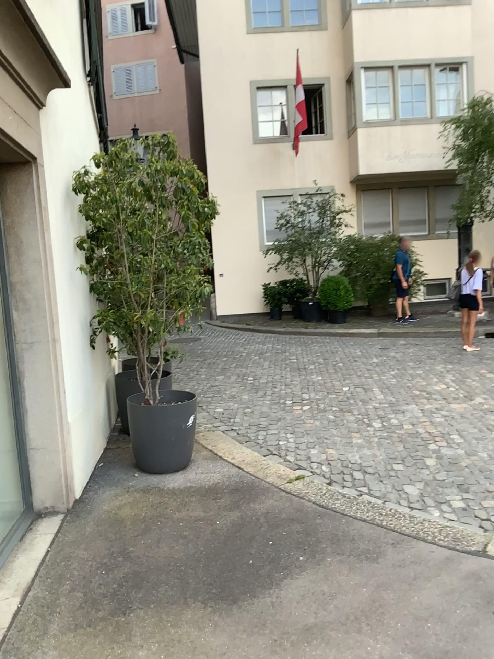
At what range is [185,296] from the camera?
430 centimetres

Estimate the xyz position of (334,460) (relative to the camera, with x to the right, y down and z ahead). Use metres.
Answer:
(0.67, 1.04, 4.27)

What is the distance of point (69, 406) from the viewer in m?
3.57

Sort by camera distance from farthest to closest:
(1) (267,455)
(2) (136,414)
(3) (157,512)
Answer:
(1) (267,455), (2) (136,414), (3) (157,512)

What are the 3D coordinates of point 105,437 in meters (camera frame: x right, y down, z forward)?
(-1.27, 0.98, 4.88)

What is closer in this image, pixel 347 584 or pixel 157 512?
pixel 347 584

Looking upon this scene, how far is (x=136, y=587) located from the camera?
2574 mm

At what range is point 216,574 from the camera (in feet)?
8.76

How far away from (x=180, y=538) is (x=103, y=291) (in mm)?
2398

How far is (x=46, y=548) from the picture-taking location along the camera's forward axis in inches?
116

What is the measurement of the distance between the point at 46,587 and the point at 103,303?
259 cm

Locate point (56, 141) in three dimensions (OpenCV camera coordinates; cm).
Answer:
(-130, -127, 373)

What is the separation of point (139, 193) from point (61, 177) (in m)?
0.56

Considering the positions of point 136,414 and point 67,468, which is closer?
point 67,468

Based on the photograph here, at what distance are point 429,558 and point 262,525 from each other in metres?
0.93

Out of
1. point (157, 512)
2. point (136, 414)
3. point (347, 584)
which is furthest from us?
point (136, 414)

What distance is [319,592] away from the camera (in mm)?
2500

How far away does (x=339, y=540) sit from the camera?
300cm

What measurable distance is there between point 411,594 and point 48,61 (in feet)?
11.5

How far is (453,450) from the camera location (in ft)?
14.3

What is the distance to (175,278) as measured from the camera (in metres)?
4.18

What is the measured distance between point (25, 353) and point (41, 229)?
756mm
